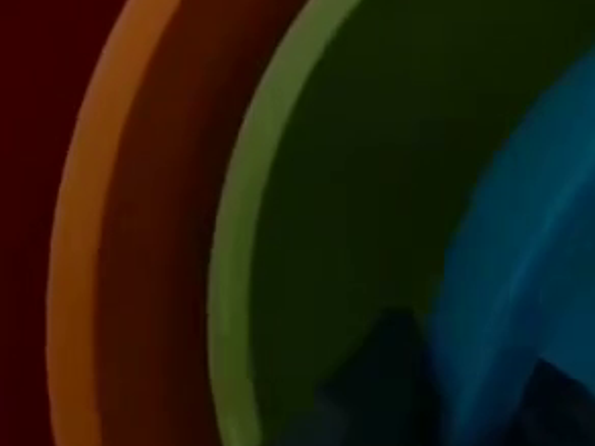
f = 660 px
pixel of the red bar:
No red bar visible
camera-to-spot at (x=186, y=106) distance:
11.1 centimetres
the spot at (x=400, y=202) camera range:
12.0 centimetres
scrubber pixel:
No scrubber visible
